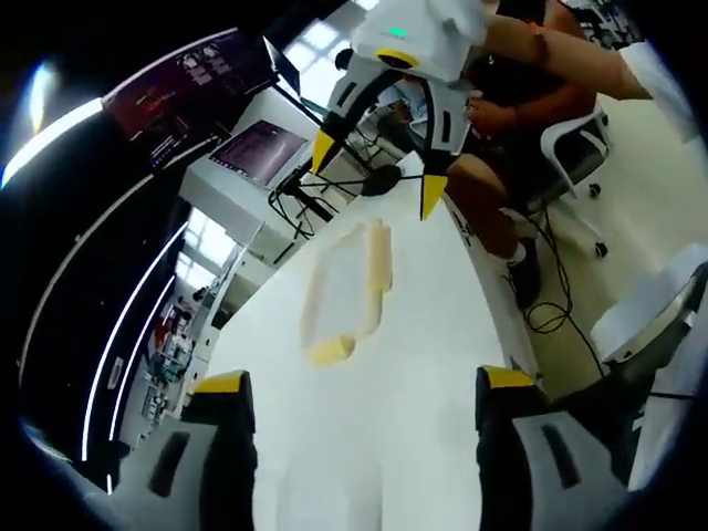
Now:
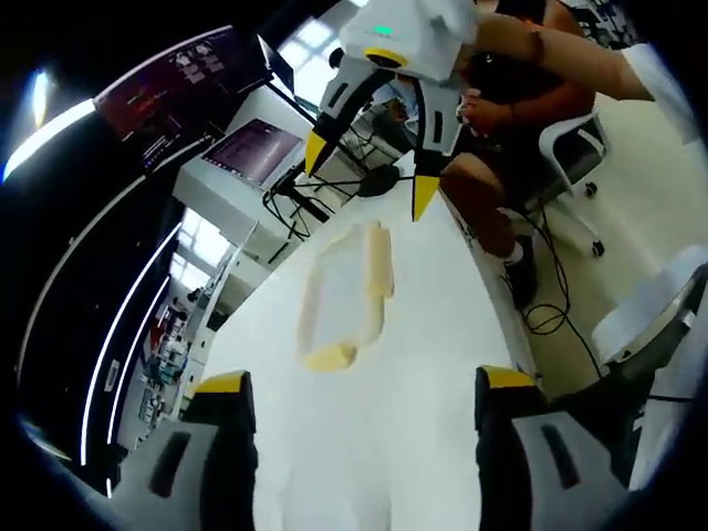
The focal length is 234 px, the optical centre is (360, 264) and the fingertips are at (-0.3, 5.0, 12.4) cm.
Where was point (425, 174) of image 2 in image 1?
[433, 173]
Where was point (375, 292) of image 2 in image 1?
[374, 286]
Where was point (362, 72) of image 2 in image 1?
[370, 73]
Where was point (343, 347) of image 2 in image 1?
[342, 340]
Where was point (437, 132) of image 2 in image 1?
[445, 131]
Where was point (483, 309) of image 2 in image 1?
[480, 307]
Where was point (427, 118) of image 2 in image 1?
[436, 118]
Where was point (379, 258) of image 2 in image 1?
[379, 253]
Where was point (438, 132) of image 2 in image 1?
[446, 131]
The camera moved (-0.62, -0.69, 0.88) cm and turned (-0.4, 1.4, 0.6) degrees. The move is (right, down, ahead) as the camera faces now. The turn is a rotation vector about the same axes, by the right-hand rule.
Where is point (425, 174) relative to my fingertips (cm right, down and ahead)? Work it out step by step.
Match in image 1: (433, 173)
Lens distortion: small
With the camera's turn undone = (433, 173) rotated by (0.4, -1.4, -0.6) degrees = (426, 171)
Parallax in y = 171 - 174 = -3 px, too small to triangulate
Depth by eye ≈ 17.6 cm
Right of the camera ≈ 5.3 cm
Down from the camera ≈ -7.4 cm
From the fingertips = (right, down, depth) - fingertips = (5.3, -7.4, 17.6) - (-0.3, 5.0, 12.4) = (5.6, -12.4, 5.2) cm
If I closed now, would that point be between the fingertips? no
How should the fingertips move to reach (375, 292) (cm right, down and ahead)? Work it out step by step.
Match in image 1: (374, 286)
Lens distortion: small
With the camera's turn undone = (374, 286) rotated by (0.4, -1.4, -0.6) degrees = (368, 284)
Parallax in y = 284 - 292 = -8 px, too small to triangulate
Depth by eye ≈ 24.7 cm
Right of the camera = (x - centre x) × depth / focal length = (375 - 360) × 24.7 / 234 = 1.6 cm
Down from the camera = (y - centre y) × depth / focal length = (292 - 264) × 24.7 / 234 = 3.0 cm
From the fingertips = (right, down, depth) - fingertips = (1.6, 3.0, 24.7) - (-0.3, 5.0, 12.4) = (1.9, -2.0, 12.3) cm
If I closed now, would that point be between the fingertips? no
